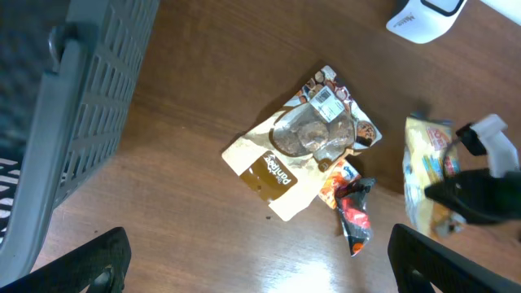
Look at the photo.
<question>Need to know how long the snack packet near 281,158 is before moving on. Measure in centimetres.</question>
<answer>Approx. 22.0cm</answer>
